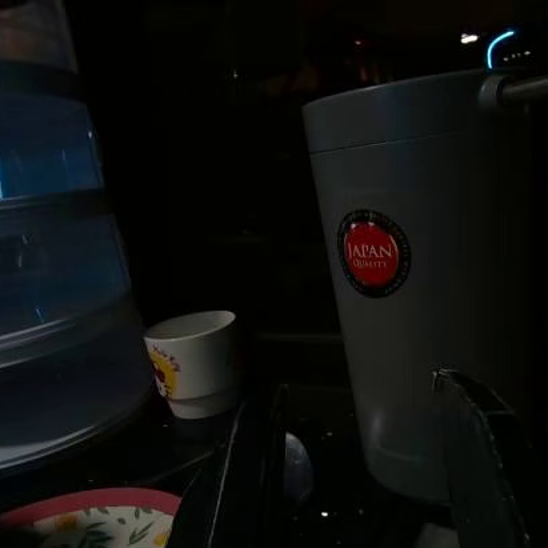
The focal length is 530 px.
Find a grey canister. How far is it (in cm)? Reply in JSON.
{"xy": [420, 170], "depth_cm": 26.5}
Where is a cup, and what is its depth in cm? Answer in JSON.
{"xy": [190, 347], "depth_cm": 45.1}
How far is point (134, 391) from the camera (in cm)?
51.0
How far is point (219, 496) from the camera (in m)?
0.07
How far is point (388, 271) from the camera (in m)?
0.28
